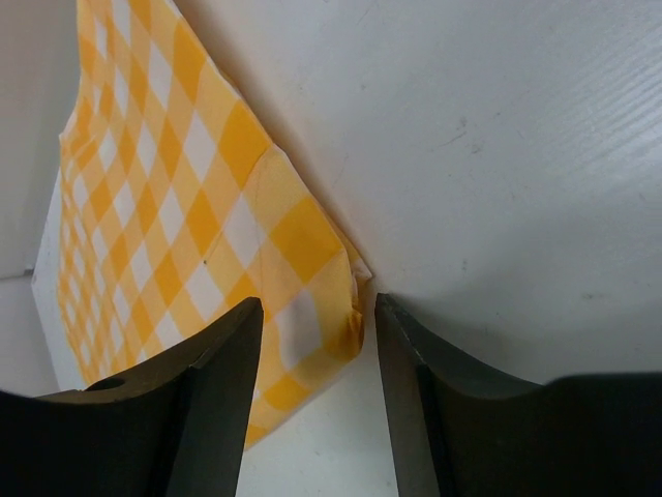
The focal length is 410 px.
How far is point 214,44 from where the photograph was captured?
0.199 meters

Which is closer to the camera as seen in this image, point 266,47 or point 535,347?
point 535,347

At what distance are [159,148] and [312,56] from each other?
0.111 metres

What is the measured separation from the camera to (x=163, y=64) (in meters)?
0.199

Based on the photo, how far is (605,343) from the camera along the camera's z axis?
10.4 cm

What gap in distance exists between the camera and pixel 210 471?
8.7 cm

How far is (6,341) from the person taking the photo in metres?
0.697

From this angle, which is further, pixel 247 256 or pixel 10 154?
pixel 10 154

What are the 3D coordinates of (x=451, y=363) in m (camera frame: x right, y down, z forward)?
(0.024, 0.023, 0.084)

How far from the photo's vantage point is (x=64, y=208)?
382mm

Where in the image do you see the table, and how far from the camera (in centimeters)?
(497,135), 11.4 centimeters

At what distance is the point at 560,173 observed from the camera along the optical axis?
0.105 meters

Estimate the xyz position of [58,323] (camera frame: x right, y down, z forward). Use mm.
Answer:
(-395, 103, 581)

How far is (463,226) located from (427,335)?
0.136ft

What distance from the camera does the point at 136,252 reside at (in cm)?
27.3

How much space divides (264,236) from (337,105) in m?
0.059

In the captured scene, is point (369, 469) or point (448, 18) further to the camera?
point (369, 469)

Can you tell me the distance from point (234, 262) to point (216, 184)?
1.42 inches
